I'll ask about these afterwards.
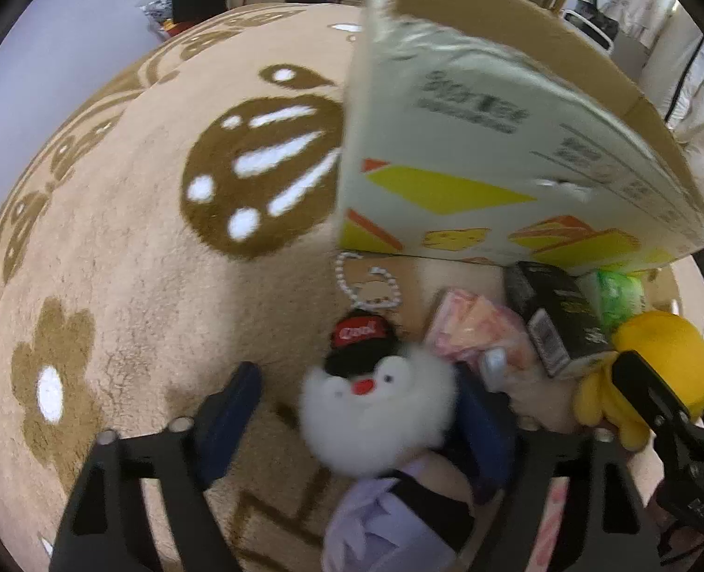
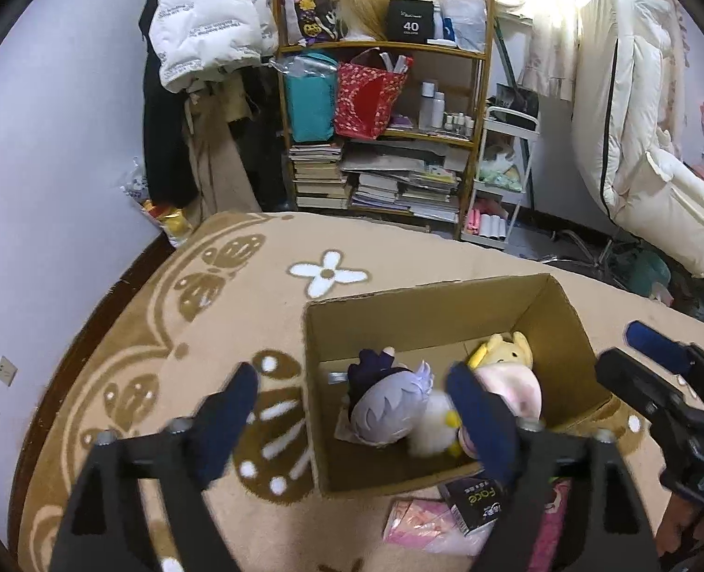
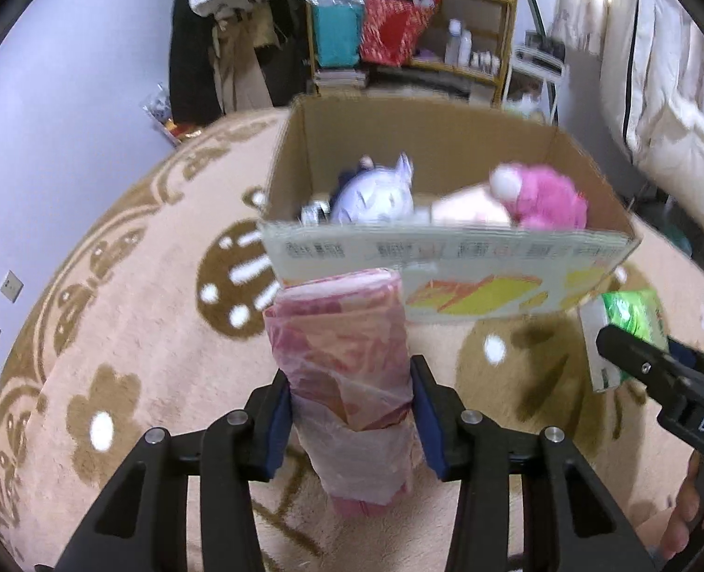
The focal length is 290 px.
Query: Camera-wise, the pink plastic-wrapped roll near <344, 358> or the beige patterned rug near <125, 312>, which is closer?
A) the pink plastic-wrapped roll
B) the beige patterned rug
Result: A)
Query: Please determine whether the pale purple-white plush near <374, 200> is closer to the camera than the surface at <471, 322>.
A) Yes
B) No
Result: A)
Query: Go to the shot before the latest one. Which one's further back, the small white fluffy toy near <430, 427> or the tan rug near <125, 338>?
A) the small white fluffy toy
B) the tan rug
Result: B)
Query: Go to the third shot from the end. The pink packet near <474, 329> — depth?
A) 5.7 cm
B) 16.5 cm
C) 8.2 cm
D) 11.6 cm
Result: D)
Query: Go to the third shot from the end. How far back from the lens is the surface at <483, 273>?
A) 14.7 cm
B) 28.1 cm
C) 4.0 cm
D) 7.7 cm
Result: A)
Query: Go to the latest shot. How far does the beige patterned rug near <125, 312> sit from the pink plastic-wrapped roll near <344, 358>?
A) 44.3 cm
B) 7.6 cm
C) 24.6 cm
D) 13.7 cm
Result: C)
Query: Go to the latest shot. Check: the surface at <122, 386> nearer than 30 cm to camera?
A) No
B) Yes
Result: B)
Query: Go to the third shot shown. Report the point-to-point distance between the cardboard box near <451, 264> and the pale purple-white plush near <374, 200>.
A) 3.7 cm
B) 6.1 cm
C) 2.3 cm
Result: B)
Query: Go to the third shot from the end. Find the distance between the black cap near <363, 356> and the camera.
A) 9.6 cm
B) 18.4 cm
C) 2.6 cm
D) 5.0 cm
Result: A)
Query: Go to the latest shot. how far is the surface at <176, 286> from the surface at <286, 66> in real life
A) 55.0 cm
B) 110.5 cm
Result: B)
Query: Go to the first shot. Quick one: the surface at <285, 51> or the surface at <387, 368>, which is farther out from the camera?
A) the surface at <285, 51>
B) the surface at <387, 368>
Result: A)
